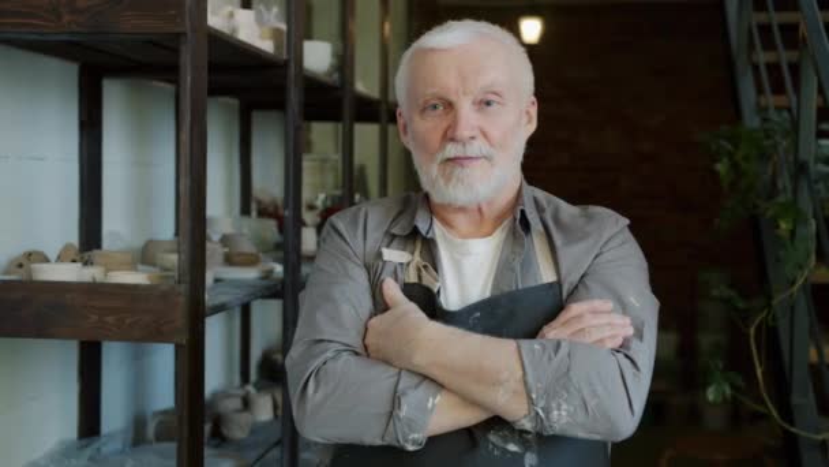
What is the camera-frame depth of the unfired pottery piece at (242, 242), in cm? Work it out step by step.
Opposite edges: (220, 242), (254, 243)
Real size parallel to the image plane ≈ 9.8 cm
Size in pixels = √((254 − 220)² + (243 − 242)²) = 34 px
Focal length ≈ 960 px
Depth = focal length × real size ÷ size in pixels = 960 × 9.8 ÷ 34 = 276.7 cm
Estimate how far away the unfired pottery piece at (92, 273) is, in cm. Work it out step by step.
Opposite edges: (79, 273), (105, 274)
Real size parallel to the image plane ≈ 5.3 cm
Size in pixels = √((105 − 79)² + (274 − 273)²) = 26 px
Depth = focal length × real size ÷ size in pixels = 960 × 5.3 ÷ 26 = 195.7 cm
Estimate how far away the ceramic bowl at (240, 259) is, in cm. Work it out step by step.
Opposite edges: (224, 258), (261, 258)
Real size parallel to the image plane ≈ 10.1 cm
Size in pixels = 261 − 224 = 37 px
Depth = focal length × real size ÷ size in pixels = 960 × 10.1 ÷ 37 = 262.1 cm
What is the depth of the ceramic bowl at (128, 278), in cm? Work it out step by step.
Opposite edges: (105, 276), (149, 278)
Real size parallel to the image plane ≈ 8.8 cm
Size in pixels = √((149 − 105)² + (278 − 276)²) = 44 px
Depth = focal length × real size ÷ size in pixels = 960 × 8.8 ÷ 44 = 192.0 cm
